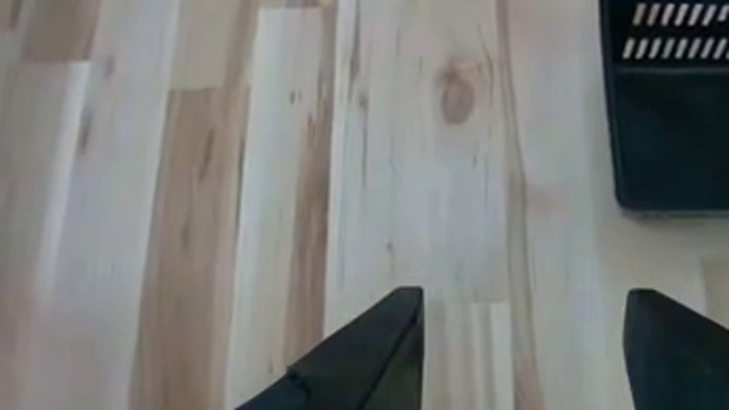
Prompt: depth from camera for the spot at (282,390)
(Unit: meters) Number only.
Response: 0.072

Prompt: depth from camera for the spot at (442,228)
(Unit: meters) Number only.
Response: 0.338

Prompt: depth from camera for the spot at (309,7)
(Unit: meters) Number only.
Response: 0.390

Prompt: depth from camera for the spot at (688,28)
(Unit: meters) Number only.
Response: 0.323

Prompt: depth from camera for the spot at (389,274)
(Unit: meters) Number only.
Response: 0.335

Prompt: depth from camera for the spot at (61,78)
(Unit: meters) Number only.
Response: 0.395

